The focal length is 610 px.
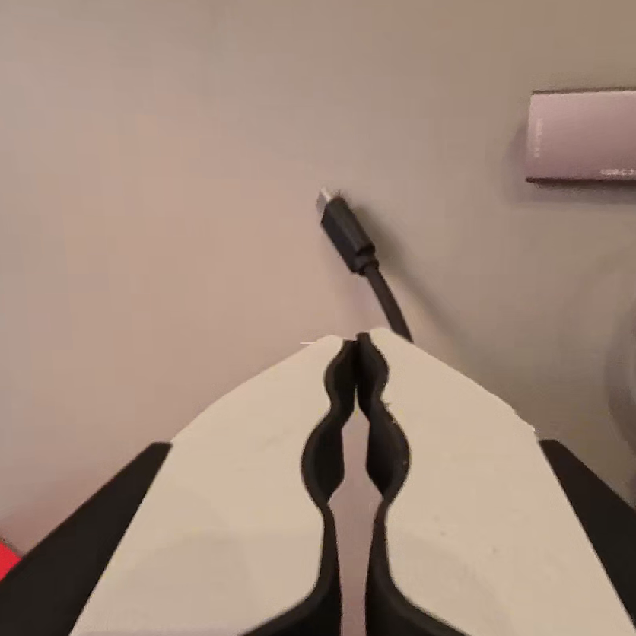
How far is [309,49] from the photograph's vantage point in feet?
0.667

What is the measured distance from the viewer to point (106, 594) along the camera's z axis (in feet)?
0.228

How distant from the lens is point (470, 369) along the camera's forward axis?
178 mm

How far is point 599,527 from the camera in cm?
7.4

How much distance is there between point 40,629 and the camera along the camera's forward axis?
66 mm

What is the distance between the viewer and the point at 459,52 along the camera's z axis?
180 millimetres

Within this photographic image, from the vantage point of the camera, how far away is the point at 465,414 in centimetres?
9.7
